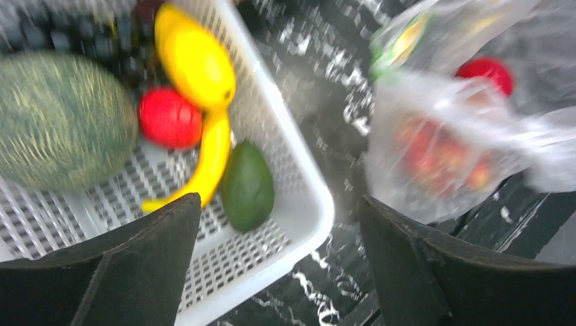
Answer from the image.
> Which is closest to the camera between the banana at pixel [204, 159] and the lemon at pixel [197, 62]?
the lemon
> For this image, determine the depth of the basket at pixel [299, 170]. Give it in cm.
28 cm
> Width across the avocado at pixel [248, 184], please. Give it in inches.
2 in
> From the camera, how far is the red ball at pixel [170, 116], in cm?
29 cm
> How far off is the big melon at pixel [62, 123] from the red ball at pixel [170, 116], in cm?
9 cm
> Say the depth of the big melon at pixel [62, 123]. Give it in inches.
9 in
